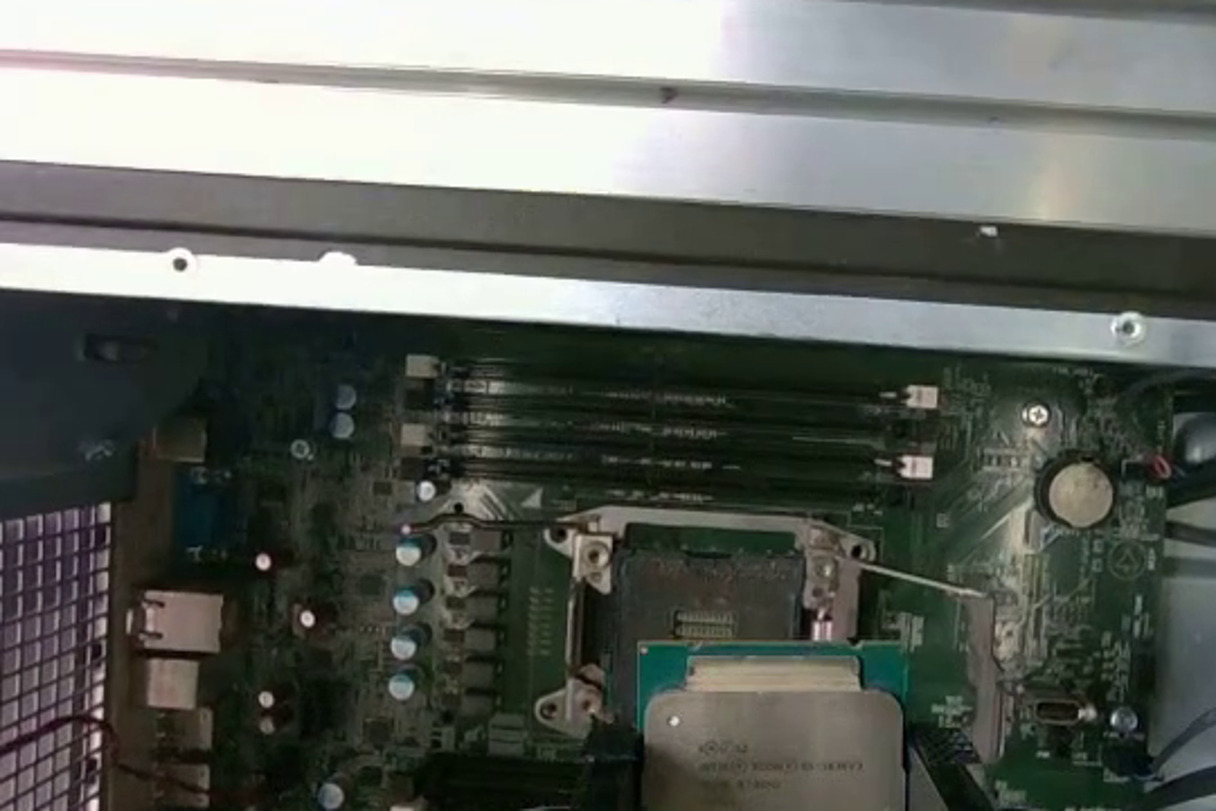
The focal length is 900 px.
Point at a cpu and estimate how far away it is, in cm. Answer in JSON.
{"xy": [771, 796], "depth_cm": 14.9}
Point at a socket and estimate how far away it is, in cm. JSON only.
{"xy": [710, 593], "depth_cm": 28.2}
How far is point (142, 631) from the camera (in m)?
0.25
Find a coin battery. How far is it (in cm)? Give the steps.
Position in the image: (1079, 492)
Opposite edges: (1041, 473), (1114, 510)
Apparent size = √((1114 - 1041)² + (510 - 473)²) = 82 px
Actual size ≈ 2.5 cm
Depth = focal length × actual size / apparent size = 900 × 2.5 / 82 = 27.4 cm
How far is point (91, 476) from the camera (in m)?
0.23
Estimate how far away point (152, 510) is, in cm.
26.0
